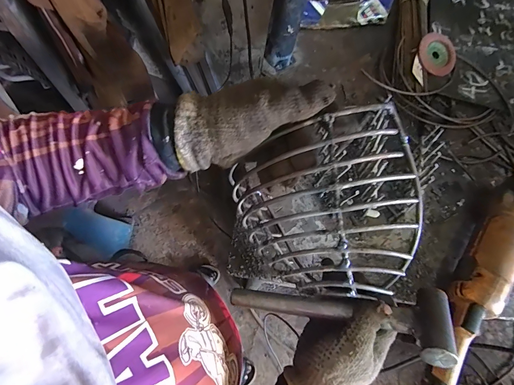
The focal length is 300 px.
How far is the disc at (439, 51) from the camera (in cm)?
58.9
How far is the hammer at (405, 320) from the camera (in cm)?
33.8
